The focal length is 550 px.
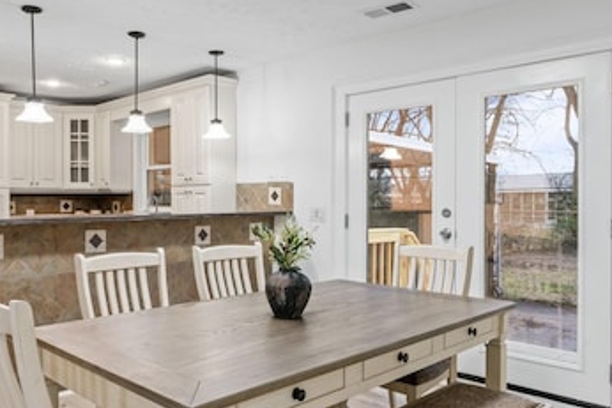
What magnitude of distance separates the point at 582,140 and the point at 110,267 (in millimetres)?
2555

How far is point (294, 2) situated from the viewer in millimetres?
3268

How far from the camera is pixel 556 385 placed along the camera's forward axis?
3251 mm

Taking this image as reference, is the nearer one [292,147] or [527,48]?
[527,48]

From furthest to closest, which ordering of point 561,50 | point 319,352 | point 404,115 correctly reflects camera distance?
point 404,115, point 561,50, point 319,352

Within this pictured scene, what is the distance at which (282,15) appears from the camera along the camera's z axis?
348 centimetres

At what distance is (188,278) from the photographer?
3.77 meters

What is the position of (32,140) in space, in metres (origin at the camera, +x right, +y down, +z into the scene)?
(-2.95, -0.69, 5.75)

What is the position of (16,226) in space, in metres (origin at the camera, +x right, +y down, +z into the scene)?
(-1.58, 0.13, 2.92)

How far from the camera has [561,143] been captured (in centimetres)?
322

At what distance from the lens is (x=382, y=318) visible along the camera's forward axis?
2.13 m

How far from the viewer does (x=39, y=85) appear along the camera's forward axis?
17.5 ft

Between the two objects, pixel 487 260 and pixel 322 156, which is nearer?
pixel 487 260

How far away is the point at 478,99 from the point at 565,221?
0.88 meters

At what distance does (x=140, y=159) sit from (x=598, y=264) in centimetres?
447

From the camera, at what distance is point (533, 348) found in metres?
3.34

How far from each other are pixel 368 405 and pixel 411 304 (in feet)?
3.71

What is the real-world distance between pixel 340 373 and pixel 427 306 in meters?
0.85

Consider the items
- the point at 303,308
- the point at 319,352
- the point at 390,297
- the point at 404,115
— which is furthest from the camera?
the point at 404,115

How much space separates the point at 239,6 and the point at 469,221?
1945 mm

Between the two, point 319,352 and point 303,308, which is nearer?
point 319,352

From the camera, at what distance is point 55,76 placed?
16.3 ft

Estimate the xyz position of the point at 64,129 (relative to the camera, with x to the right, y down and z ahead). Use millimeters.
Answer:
(-2703, -830, 5988)
